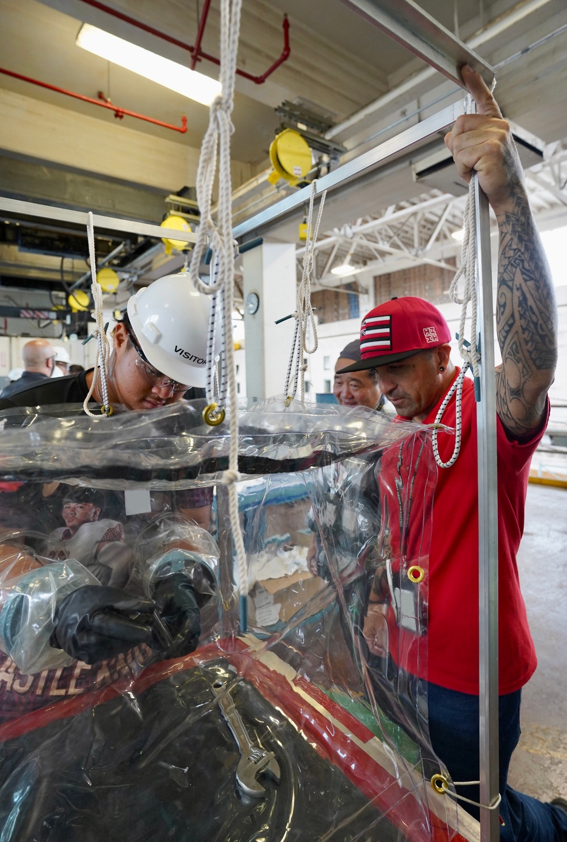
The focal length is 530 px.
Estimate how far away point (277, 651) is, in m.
0.804
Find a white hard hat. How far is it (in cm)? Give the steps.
Location: (174, 328)
Opposite edges: (158, 280), (193, 385)
Size in pixels = √((193 - 158)² + (385 - 280)²) = 111 px
Real size ≈ 23.1 cm
Depth = focal length × real size / size in pixels = 530 × 23.1 / 111 = 110.3 cm
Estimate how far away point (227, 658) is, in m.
0.820
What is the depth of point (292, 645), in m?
0.787
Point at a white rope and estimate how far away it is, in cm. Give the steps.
Location: (469, 298)
Opposite edges: (449, 466), (493, 86)
Size in pixels = √((493 - 449)² + (466 - 86)²) = 383 px
Real size ≈ 52.9 cm
Depth = focal length × real size / size in pixels = 530 × 52.9 / 383 = 73.2 cm
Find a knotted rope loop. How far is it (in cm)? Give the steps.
Location: (304, 306)
Opposite edges: (288, 405), (316, 179)
Size in pixels = √((316 - 288)² + (405 - 179)²) = 228 px
Real size ≈ 46.4 cm
Depth = focal length × real size / size in pixels = 530 × 46.4 / 228 = 107.9 cm
